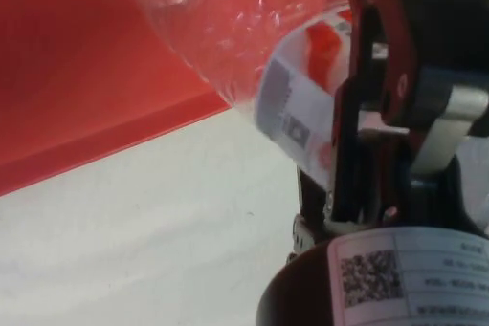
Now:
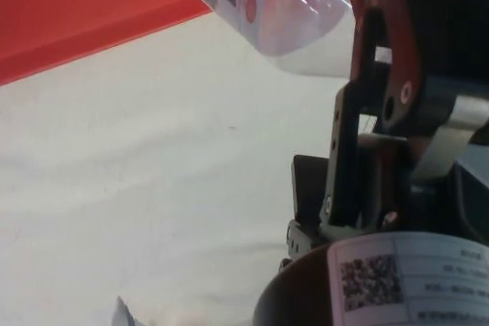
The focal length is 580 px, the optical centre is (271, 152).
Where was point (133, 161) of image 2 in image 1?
[140, 255]
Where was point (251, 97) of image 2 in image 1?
[268, 185]
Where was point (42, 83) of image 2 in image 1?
[47, 187]
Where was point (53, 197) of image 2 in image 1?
[50, 298]
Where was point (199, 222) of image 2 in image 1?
[205, 309]
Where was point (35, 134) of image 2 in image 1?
[36, 238]
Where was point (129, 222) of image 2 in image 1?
[131, 316]
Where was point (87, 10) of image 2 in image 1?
[101, 113]
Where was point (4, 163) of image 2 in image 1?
out of view
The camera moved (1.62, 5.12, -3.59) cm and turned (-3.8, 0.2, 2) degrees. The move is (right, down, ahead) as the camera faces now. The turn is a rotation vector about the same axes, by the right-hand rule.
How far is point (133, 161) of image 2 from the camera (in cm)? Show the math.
In image 1: (140, 255)
Lens distortion: small
Without the rotation = (140, 255) rotated by (3.8, -0.2, -2) degrees = (142, 220)
Shift in y = 220 - 161 = 59 px
Pixels from centre = 220 - 152 = 68 px
Depth = (focal length * move down - pixels from centre * move ahead) / shift = (580 * 5.12 - 68 * (-3.59)) / 59 = (2969.6 - (-244.12)) / 59 = 3213.72 / 59 = 54.5 cm
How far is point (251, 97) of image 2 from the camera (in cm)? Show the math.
In image 1: (268, 185)
Lens distortion: small
Without the rotation = (268, 185) rotated by (3.8, -0.2, -2) degrees = (266, 147)
Shift in y = 147 - 97 = 50 px
Pixels from centre = 147 - 152 = -5 px
Depth = (focal length * move down - pixels from centre * move ahead) / shift = (580 * 5.12 - (-5) * (-3.59)) / 50 = (2969.6 - 17.95) / 50 = 2951.65 / 50 = 59.0 cm
